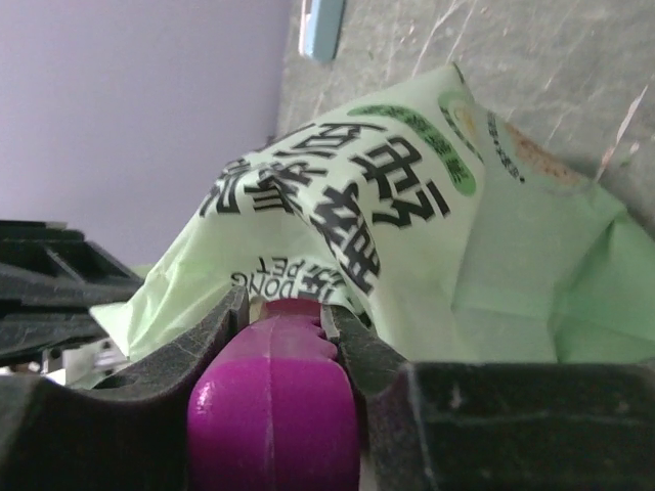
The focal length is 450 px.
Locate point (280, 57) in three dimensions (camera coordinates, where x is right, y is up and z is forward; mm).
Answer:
(-67, 269, 631)

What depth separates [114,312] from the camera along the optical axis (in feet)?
0.552

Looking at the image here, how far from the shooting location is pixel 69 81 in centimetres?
54.9

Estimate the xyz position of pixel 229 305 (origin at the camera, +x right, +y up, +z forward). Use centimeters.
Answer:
(-2.8, -1.7, 12.4)

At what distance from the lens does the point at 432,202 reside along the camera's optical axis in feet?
0.485

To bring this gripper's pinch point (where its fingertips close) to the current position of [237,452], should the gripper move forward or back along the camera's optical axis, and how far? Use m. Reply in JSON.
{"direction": "back", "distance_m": 0.085}

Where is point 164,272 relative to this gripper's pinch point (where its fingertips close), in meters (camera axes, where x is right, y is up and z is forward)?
(-0.045, 0.008, 0.005)

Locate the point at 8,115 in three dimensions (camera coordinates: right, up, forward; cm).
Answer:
(-40.8, 16.7, 54.2)

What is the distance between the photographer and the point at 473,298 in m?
0.165

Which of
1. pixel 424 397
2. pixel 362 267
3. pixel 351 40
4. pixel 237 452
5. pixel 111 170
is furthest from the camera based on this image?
pixel 111 170

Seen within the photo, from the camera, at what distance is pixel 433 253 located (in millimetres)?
149

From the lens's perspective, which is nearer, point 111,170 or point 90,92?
point 90,92

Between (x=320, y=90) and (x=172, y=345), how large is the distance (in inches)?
18.17

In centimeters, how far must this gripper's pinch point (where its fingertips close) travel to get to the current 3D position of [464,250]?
6.3

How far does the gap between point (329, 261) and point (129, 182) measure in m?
0.591

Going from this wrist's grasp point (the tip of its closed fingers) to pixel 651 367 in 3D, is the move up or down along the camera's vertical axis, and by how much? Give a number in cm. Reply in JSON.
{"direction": "down", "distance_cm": 3.5}

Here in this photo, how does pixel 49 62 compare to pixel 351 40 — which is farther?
pixel 49 62

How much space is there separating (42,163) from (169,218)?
191 millimetres

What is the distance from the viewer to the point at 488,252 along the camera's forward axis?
0.537 feet

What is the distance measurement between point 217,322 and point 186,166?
0.604 meters

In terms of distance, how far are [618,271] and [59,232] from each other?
0.257m

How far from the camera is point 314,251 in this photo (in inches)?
5.59

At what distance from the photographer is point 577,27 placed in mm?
218

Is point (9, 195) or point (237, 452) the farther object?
point (9, 195)

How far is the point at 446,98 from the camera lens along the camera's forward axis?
0.167 meters

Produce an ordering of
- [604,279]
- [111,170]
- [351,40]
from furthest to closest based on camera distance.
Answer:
[111,170] > [351,40] > [604,279]

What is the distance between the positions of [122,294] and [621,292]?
0.198 meters
